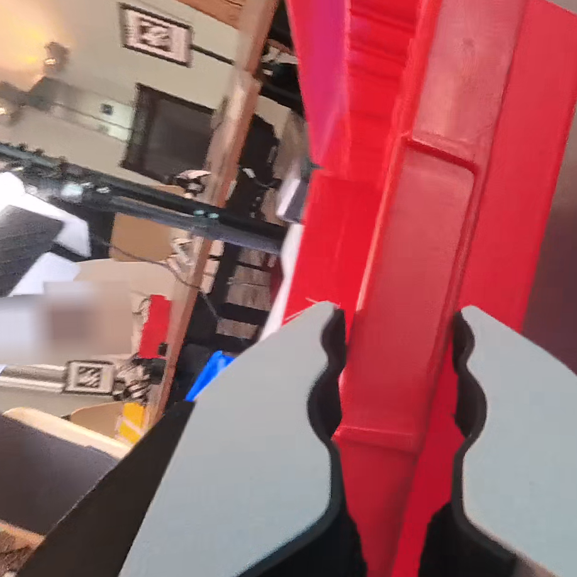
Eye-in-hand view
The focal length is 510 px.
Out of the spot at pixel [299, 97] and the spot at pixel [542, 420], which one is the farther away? spot at pixel [299, 97]
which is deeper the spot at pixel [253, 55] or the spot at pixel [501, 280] spot at pixel [253, 55]
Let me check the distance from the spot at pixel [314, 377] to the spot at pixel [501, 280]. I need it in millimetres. 74
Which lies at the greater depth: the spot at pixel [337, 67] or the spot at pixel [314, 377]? spot at pixel [337, 67]
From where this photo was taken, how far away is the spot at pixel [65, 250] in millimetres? 770
